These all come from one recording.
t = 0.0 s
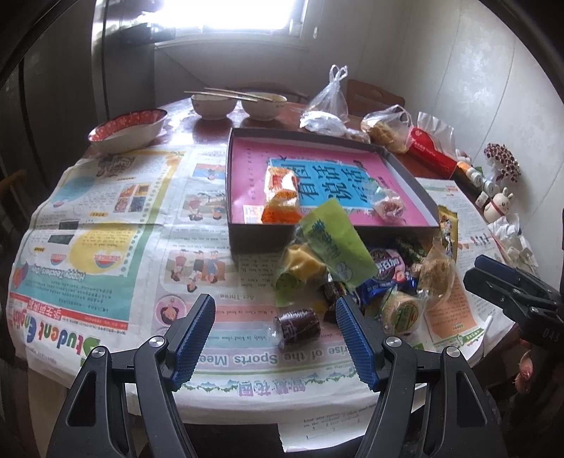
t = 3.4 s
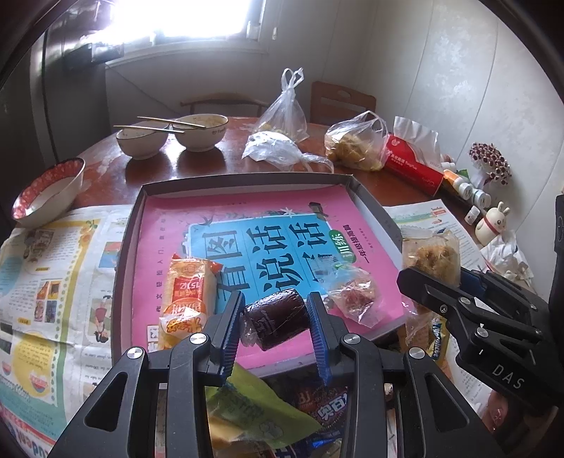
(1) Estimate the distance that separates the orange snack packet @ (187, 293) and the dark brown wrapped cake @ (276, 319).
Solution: Approx. 3.4 inches.
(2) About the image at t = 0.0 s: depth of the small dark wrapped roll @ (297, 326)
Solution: Approx. 5.6 inches.
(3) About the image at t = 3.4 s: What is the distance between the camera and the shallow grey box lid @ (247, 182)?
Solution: Approx. 10.9 inches.
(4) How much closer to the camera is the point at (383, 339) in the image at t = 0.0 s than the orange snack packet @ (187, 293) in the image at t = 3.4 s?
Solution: 3.0 inches.
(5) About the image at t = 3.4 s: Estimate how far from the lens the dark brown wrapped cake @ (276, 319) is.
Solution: Approx. 3.9 inches.
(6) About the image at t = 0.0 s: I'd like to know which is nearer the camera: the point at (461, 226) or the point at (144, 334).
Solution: The point at (144, 334).
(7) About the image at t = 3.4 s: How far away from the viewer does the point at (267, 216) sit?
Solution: Approx. 10.2 inches.
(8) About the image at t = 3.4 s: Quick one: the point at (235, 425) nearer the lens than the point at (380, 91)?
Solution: Yes.
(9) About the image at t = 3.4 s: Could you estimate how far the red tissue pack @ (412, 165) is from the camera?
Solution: Approx. 16.5 inches.
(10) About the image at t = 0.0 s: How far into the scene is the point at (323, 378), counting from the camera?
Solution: Approx. 5.5 inches.
